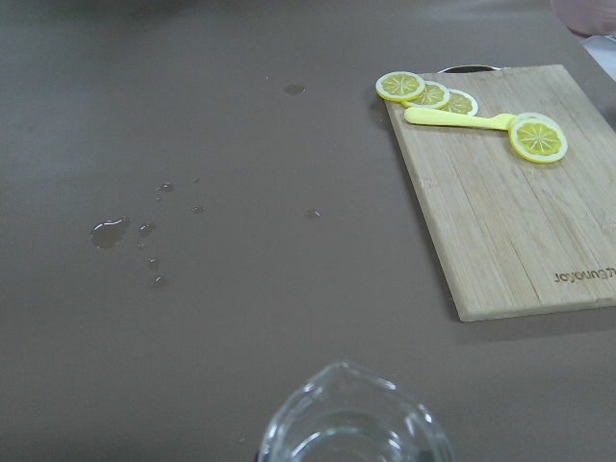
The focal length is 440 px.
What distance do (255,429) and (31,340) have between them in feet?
0.651

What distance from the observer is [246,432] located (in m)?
0.319

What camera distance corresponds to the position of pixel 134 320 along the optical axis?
0.371m

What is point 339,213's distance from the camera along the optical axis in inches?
17.42

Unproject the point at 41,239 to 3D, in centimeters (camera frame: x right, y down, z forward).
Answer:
(-25.3, 0.9, 42.1)

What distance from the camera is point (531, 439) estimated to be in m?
0.317

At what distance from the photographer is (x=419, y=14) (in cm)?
68.3

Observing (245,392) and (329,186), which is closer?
(245,392)

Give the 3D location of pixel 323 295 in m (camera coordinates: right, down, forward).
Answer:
(0.013, 0.058, 0.386)

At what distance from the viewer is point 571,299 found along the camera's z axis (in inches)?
14.41

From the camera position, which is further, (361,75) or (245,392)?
(361,75)

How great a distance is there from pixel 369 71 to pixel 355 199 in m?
0.227

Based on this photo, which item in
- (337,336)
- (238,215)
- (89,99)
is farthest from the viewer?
(89,99)

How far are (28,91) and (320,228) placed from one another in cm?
42.4

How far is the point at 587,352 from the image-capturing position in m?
0.356

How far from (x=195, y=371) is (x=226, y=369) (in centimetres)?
2.4

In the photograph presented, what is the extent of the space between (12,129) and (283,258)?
0.368m

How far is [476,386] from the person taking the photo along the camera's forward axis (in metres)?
0.340

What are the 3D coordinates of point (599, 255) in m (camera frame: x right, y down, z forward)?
(0.256, 0.023, 0.392)

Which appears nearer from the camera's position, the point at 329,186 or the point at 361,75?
the point at 329,186

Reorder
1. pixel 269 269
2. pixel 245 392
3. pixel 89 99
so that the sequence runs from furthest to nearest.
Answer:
1. pixel 89 99
2. pixel 269 269
3. pixel 245 392

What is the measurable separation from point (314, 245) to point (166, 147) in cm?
21.2

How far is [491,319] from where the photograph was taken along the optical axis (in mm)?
368
